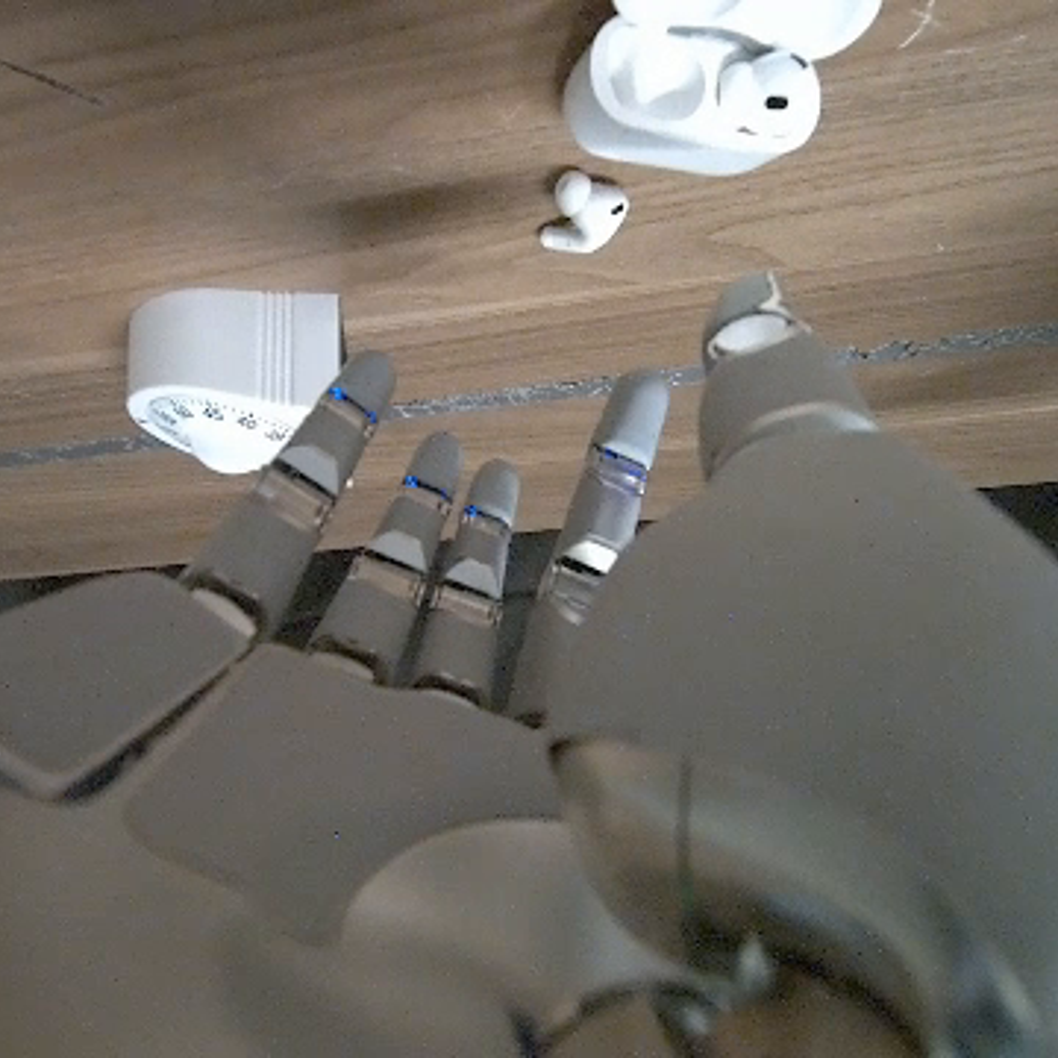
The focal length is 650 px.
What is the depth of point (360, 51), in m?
0.16
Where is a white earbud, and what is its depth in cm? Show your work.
Location: (589, 201)
Edges: (575, 250), (596, 183)
Apparent size = √((596 − 575)² + (250 − 183)²) = 70 px
Real size ≈ 2.2 cm
Depth = focal length × real size / apparent size = 650 × 2.2 / 70 = 20.4 cm
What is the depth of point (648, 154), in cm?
16.7
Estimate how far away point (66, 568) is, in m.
0.61
